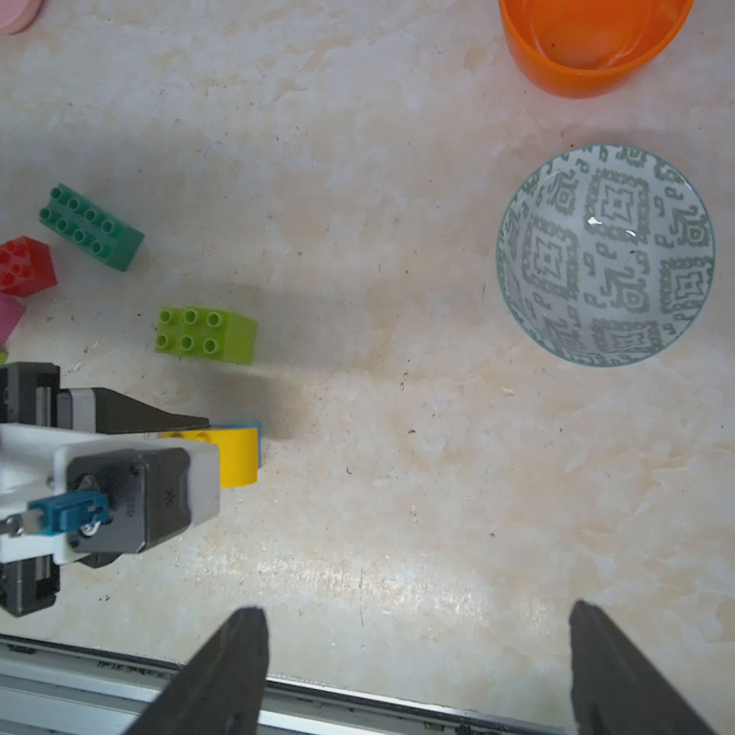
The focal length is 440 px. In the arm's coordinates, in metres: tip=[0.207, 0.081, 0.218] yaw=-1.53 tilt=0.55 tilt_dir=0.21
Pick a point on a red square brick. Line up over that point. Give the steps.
Red square brick: at (22, 265)
Spot straight below the gripper: (454, 471)
Error right in the image ≈ -0.309 m
Error up in the image ≈ 0.133 m
Image right, in the arm's axes = (cos(yaw), sin(yaw)) = (cos(-1.53), sin(-1.53)) = (0.041, -0.999)
Image up, in the arm's axes = (-sin(yaw), cos(yaw)) = (0.999, 0.041)
Move = error right × image right + error up × image up = -0.309 × (0.041, -0.999) + 0.133 × (0.999, 0.041) = (0.120, 0.314) m
Goal = tip + move = (0.207, 0.081) + (0.120, 0.314) = (0.327, 0.395) m
Distance to move = √(0.120² + 0.314²) = 0.336 m
Lined up to begin with (within 0.02 m)? 0.336 ≥ 0.02, so no
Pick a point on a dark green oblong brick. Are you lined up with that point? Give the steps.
Dark green oblong brick: at (91, 226)
Spot straight below the gripper: (454, 471)
Error right in the image ≈ -0.258 m
Error up in the image ≈ 0.159 m
Image right, in the arm's axes = (cos(yaw), sin(yaw)) = (cos(-1.53), sin(-1.53)) = (0.041, -0.999)
Image up, in the arm's axes = (-sin(yaw), cos(yaw)) = (0.999, 0.041)
Move = error right × image right + error up × image up = -0.258 × (0.041, -0.999) + 0.159 × (0.999, 0.041) = (0.148, 0.264) m
Goal = tip + move = (0.207, 0.081) + (0.148, 0.264) = (0.355, 0.345) m
Distance to move = √(0.148² + 0.264²) = 0.303 m
Lined up (within 0.02 m)? 0.303 ≥ 0.02, so no
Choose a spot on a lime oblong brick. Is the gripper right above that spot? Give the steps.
Lime oblong brick: at (206, 334)
Spot straight below the gripper: (454, 471)
Error right in the image ≈ -0.162 m
Error up in the image ≈ 0.083 m
Image right, in the arm's axes = (cos(yaw), sin(yaw)) = (cos(-1.53), sin(-1.53)) = (0.041, -0.999)
Image up, in the arm's axes = (-sin(yaw), cos(yaw)) = (0.999, 0.041)
Move = error right × image right + error up × image up = -0.162 × (0.041, -0.999) + 0.083 × (0.999, 0.041) = (0.076, 0.165) m
Goal = tip + move = (0.207, 0.081) + (0.076, 0.165) = (0.283, 0.246) m
Distance to move = √(0.076² + 0.165²) = 0.182 m
Lined up (within 0.02 m)? 0.182 ≥ 0.02, so no
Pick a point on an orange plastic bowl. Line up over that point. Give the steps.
Orange plastic bowl: at (596, 14)
Spot straight below the gripper: (454, 471)
Error right in the image ≈ 0.091 m
Error up in the image ≈ 0.274 m
Image right, in the arm's axes = (cos(yaw), sin(yaw)) = (cos(-1.53), sin(-1.53)) = (0.041, -0.999)
Image up, in the arm's axes = (-sin(yaw), cos(yaw)) = (0.999, 0.041)
Move = error right × image right + error up × image up = 0.091 × (0.041, -0.999) + 0.274 × (0.999, 0.041) = (0.277, -0.080) m
Goal = tip + move = (0.207, 0.081) + (0.277, -0.080) = (0.484, 0.001) m
Distance to move = √(0.277² + (-0.080)²) = 0.288 m
Lined up to begin with (within 0.02 m)? 0.288 ≥ 0.02, so no
